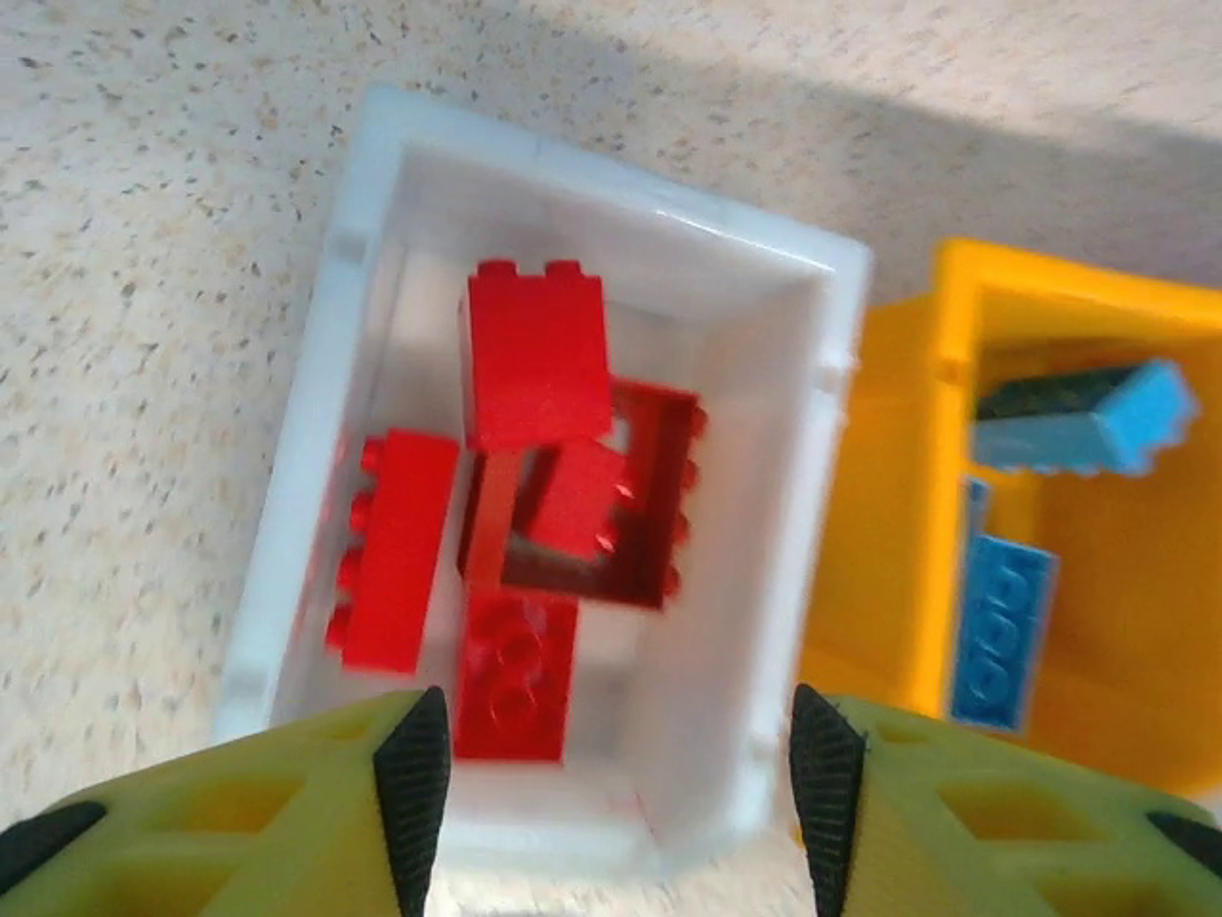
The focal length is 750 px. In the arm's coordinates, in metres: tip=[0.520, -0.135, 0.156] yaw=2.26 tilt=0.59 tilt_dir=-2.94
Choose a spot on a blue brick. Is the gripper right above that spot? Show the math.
Blue brick: at (1089, 421)
Spot straight below the gripper: (500, 600)
Error right in the image ≈ 0.172 m
Error up in the image ≈ 0.050 m
Image right, in the arm's axes = (cos(yaw), sin(yaw)) = (cos(2.26), sin(2.26)) = (-0.636, 0.772)
Image up, in the arm's axes = (-sin(yaw), cos(yaw)) = (-0.772, -0.636)
Move = error right × image right + error up × image up = 0.172 × (-0.636, 0.772) + 0.050 × (-0.772, -0.636) = (-0.148, 0.101) m
Target = tip + move = (0.520, -0.135) + (-0.148, 0.101) = (0.372, -0.034) m
Distance to move = √((-0.148)² + 0.101²) = 0.179 m
Lined up (within 0.02 m)? 0.179 ≥ 0.02, so no
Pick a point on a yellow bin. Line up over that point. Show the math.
Yellow bin: at (1127, 702)
Spot straight below the gripper: (500, 600)
Error right in the image ≈ 0.195 m
Error up in the image ≈ -0.037 m
Image right, in the arm's axes = (cos(yaw), sin(yaw)) = (cos(2.26), sin(2.26)) = (-0.636, 0.772)
Image up, in the arm's axes = (-sin(yaw), cos(yaw)) = (-0.772, -0.636)
Move = error right × image right + error up × image up = 0.195 × (-0.636, 0.772) + (-0.037) × (-0.772, -0.636) = (-0.095, 0.174) m
Target = tip + move = (0.520, -0.135) + (-0.095, 0.174) = (0.425, 0.039) m
Distance to move = √((-0.095)² + 0.174²) = 0.198 m
Already lined up (within 0.02 m)? 0.198 ≥ 0.02, so no
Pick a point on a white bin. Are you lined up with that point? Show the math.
White bin: at (732, 297)
Spot straight below the gripper: (500, 600)
Error right in the image ≈ 0.060 m
Error up in the image ≈ 0.082 m
Image right, in the arm's axes = (cos(yaw), sin(yaw)) = (cos(2.26), sin(2.26)) = (-0.636, 0.772)
Image up, in the arm's axes = (-sin(yaw), cos(yaw)) = (-0.772, -0.636)
Move = error right × image right + error up × image up = 0.060 × (-0.636, 0.772) + 0.082 × (-0.772, -0.636) = (-0.101, -0.006) m
Target = tip + move = (0.520, -0.135) + (-0.101, -0.006) = (0.419, -0.141) m
Distance to move = √((-0.101)² + (-0.006)²) = 0.101 m
Lined up (within 0.02 m)? 0.101 ≥ 0.02, so no
